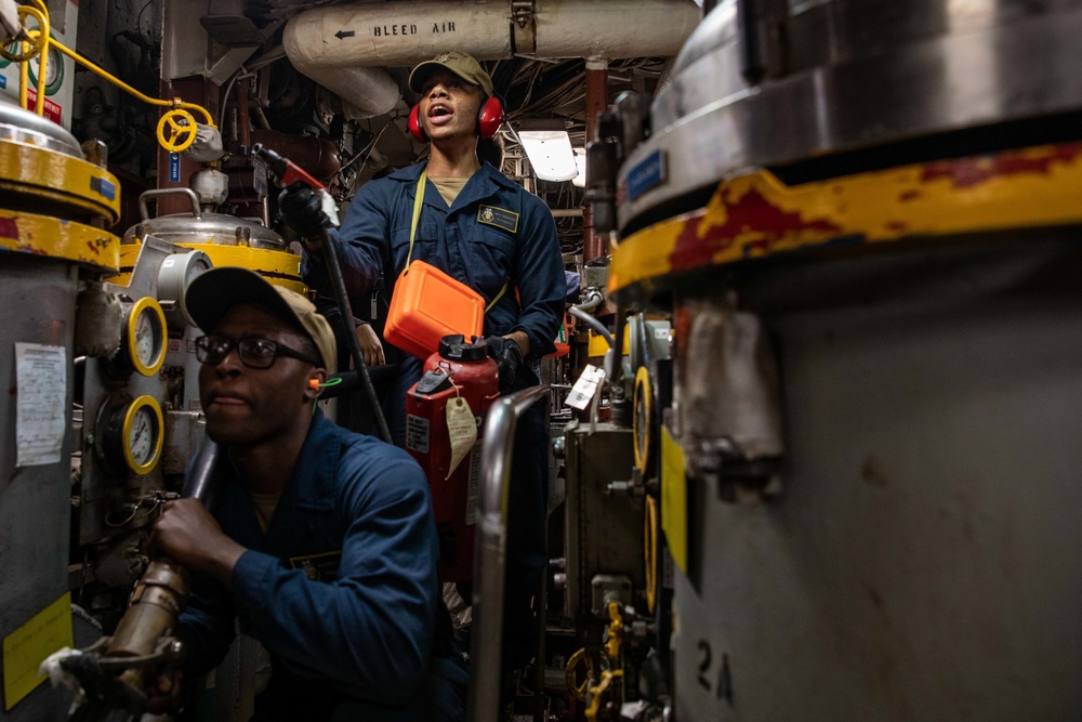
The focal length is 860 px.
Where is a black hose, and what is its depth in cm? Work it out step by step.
Location: (352, 333)
Edges: (321, 230), (386, 442)
Size in the image = √((386 − 321)² + (442 − 230)²) = 222 px
Physical size ≈ 40.6 cm
Distance from the camera = focal length × physical size ÷ size in the image = 860 × 40.6 ÷ 222 = 157.3 cm
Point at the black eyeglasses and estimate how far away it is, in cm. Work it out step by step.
Location: (246, 351)
Edges: (196, 346), (321, 364)
Size in the image = √((321 − 196)² + (364 − 346)²) = 126 px
Physical size ≈ 18.5 cm
Distance from the camera = focal length × physical size ÷ size in the image = 860 × 18.5 ÷ 126 = 126.3 cm
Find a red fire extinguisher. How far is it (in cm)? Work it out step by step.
Location: (445, 437)
Edges: (451, 580), (453, 336)
Size in the image = √((453 − 451)² + (580 − 336)²) = 244 px
Physical size ≈ 48.7 cm
Distance from the camera = focal length × physical size ÷ size in the image = 860 × 48.7 ÷ 244 = 171.6 cm
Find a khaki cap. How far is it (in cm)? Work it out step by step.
Location: (261, 292)
Edges: (190, 283), (333, 332)
Size in the image = √((333 − 190)² + (332 − 283)²) = 151 px
Physical size ≈ 22.8 cm
Distance from the camera = focal length × physical size ÷ size in the image = 860 × 22.8 ÷ 151 = 129.9 cm
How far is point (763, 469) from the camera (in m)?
0.772
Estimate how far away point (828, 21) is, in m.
0.752
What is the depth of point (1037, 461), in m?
0.715
